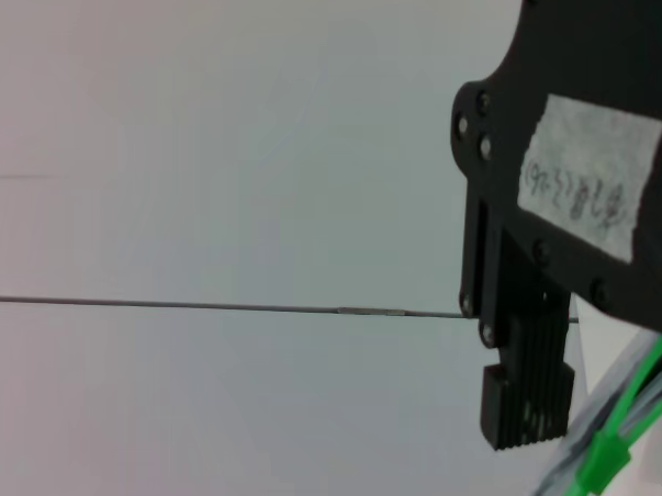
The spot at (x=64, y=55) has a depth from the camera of 17.6 inches.
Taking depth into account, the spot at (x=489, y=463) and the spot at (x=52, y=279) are 11.5 inches apart.
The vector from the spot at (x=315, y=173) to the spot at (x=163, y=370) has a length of 6.2 inches.
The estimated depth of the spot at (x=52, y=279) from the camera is 16.5 inches.
